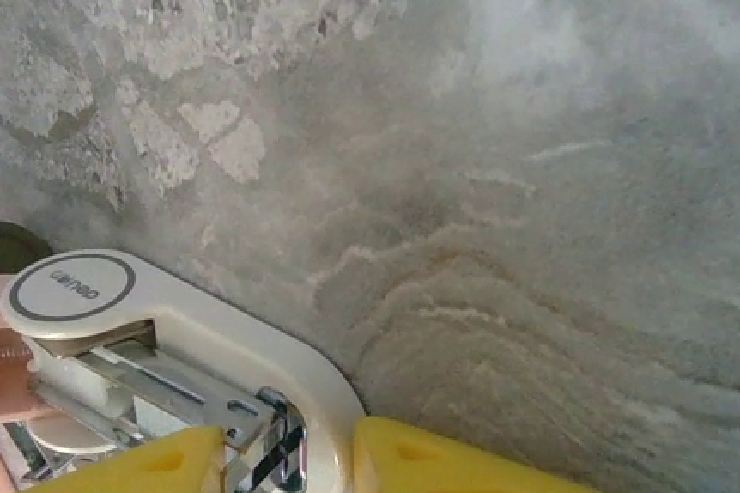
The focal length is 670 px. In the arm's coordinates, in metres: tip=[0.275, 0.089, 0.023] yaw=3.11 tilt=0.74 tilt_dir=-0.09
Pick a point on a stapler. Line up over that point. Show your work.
Stapler: at (230, 342)
Where the gripper would land: (307, 441)
Error right in the picture ≈ -0.015 m
Error up in the picture ≈ 0.010 m
Picture right, in the arm's axes = (cos(yaw), sin(yaw)) = (cos(3.11), sin(3.11)) = (-1.000, 0.032)
Picture up, in the arm's axes = (-sin(yaw), cos(yaw)) = (-0.032, -1.000)
Move = error right × picture right + error up × picture up = -0.015 × (-1.000, 0.032) + 0.010 × (-0.032, -1.000) = (0.015, -0.010) m
New position = tip + move = (0.275, 0.089) + (0.015, -0.010) = (0.290, 0.079) m
Length of the move = √(0.015² + (-0.010)²) = 0.018 m
Lined up before moving (within 0.02 m)? 0.018 < 0.02, so yes
